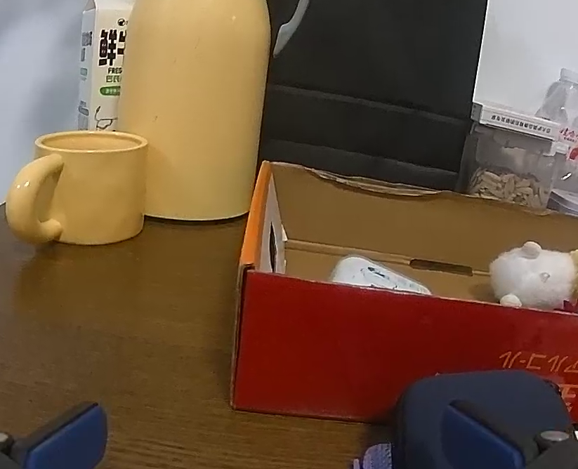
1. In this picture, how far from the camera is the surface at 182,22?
Its depth is about 0.422 metres.
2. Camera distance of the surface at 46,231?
0.368 metres, roughly.
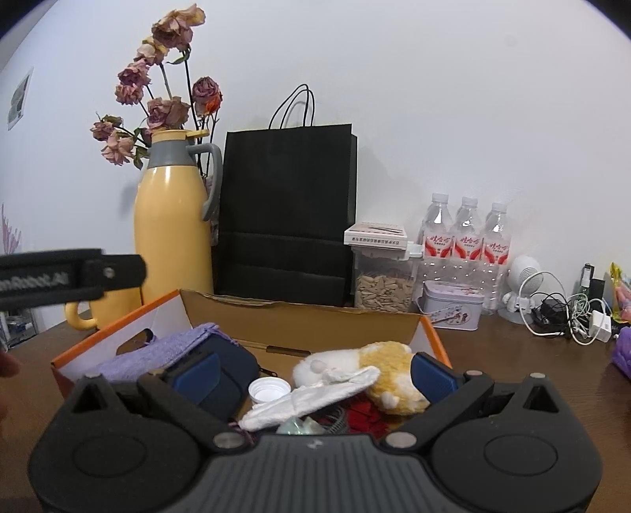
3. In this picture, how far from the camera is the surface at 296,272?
Its depth is about 0.526 metres.
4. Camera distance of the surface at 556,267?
0.499 metres, roughly.
